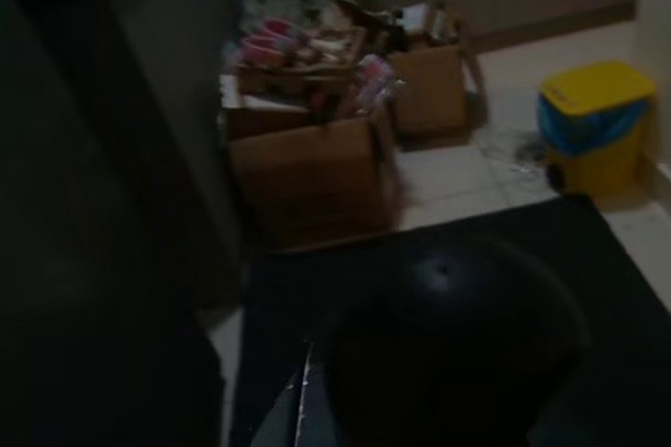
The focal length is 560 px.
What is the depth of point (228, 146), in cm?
123.9
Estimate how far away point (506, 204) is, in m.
1.352
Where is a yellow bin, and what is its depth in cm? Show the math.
Position in the image: (594, 124)
Endpoints: (539, 130), (657, 130)
Size in pixels = 657 - 539 = 118 px
Physical size ≈ 25.0 cm
Distance = focal length × physical size / size in pixels = 560 × 25.0 / 118 = 118.6 cm
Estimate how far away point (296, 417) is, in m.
0.081
